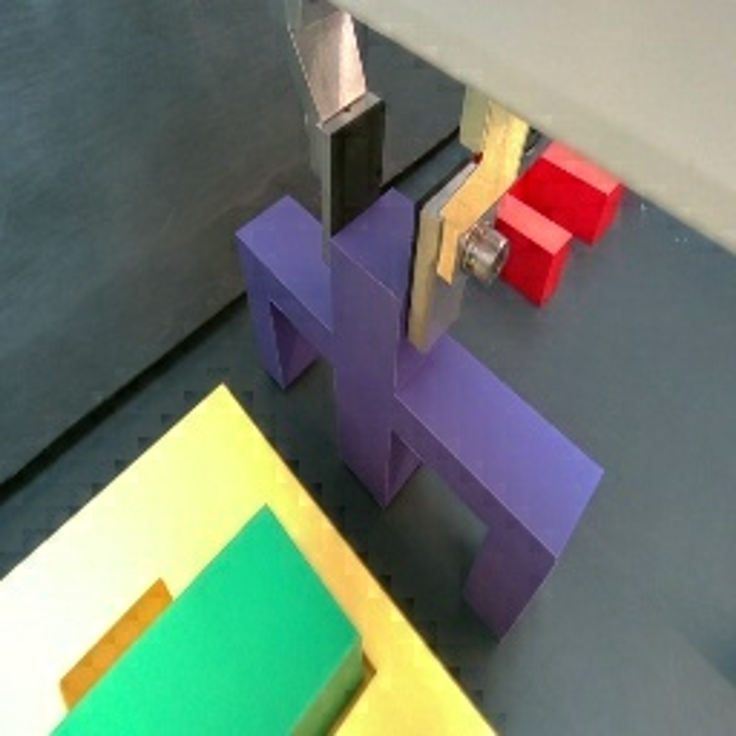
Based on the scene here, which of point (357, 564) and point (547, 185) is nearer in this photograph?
point (357, 564)

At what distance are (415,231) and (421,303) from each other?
1.7 cm

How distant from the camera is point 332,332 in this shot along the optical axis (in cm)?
18.8

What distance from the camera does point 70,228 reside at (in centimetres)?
22.4

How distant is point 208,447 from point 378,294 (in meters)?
0.07

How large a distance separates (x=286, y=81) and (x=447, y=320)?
0.648 ft

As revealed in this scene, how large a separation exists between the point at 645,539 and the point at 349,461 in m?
0.14

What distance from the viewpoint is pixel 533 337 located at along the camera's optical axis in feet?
0.85

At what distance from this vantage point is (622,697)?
16.9 centimetres

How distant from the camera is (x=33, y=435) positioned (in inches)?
8.48

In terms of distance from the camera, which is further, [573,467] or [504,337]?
[504,337]

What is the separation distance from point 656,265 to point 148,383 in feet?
1.04

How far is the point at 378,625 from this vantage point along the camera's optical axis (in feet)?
0.43

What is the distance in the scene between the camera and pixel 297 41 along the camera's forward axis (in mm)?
124

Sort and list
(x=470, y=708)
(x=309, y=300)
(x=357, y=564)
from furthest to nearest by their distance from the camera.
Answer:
(x=309, y=300) > (x=357, y=564) > (x=470, y=708)

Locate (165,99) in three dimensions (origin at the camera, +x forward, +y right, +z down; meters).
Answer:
(0.248, -0.108, -0.113)

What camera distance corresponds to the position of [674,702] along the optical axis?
16.7 centimetres

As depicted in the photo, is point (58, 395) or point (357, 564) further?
point (58, 395)

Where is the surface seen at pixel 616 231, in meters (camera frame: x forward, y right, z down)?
(0.305, 0.176, -0.072)

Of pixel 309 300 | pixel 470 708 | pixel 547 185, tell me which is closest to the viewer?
pixel 470 708

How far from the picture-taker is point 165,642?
10.4 cm

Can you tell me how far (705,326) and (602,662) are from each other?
0.17 metres

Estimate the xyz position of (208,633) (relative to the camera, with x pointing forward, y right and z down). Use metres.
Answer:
(0.105, -0.036, 0.046)
